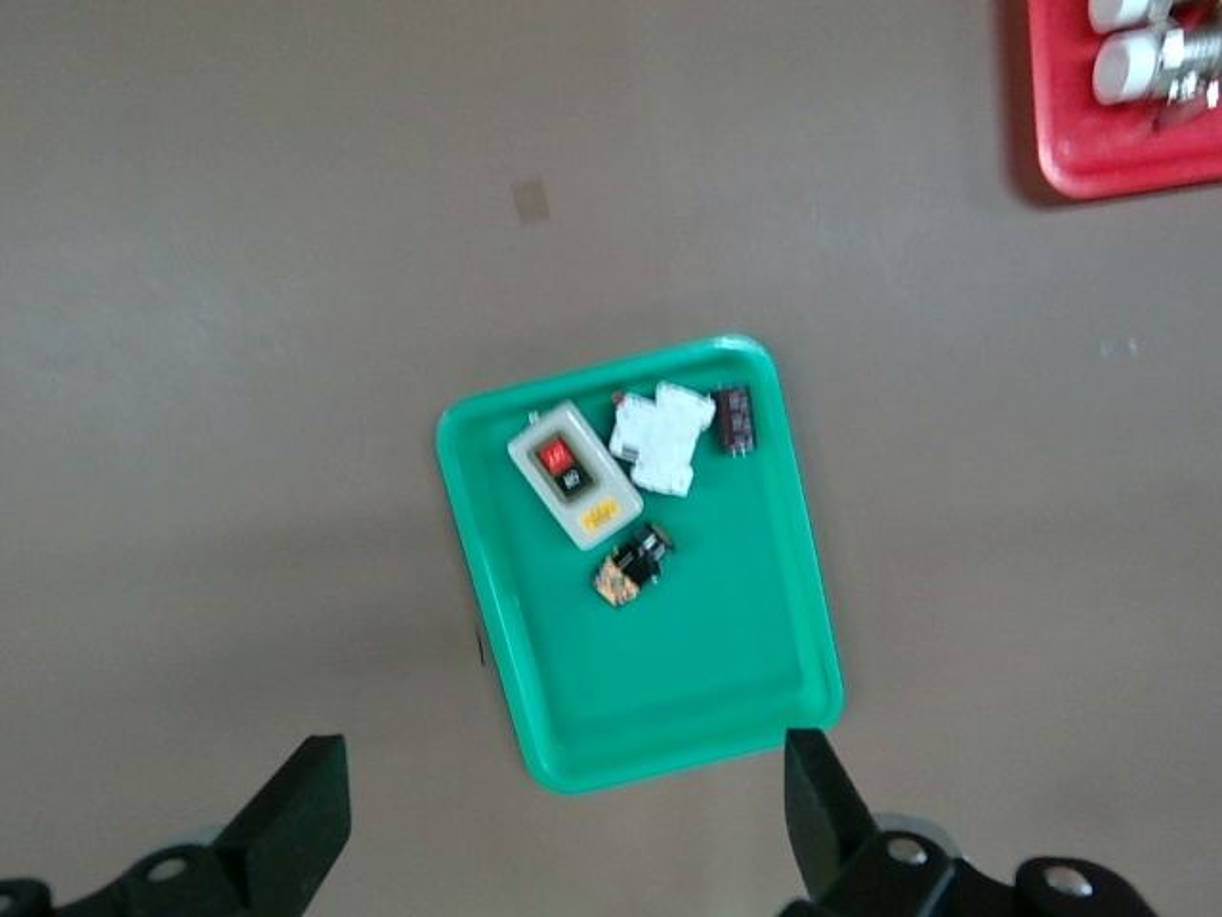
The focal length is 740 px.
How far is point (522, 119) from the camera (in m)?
0.539
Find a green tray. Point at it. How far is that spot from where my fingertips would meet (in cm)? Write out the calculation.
Where the fingertips would meet: pixel (570, 746), depth ≈ 16.4 cm
Green tray: pixel (690, 677), depth ≈ 61.2 cm
Ahead = object depth - fingertip depth = 61.2 - 16.4 = 44.8 cm
Right of the fingertips ≈ 7.1 cm
Down from the fingertips ≈ 11.2 cm
Distance = √(ahead² + right² + down²) = √(44.8² + 7.1² + 11.2²) = 46.7 cm
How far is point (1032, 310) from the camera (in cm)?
56.6
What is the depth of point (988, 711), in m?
0.619
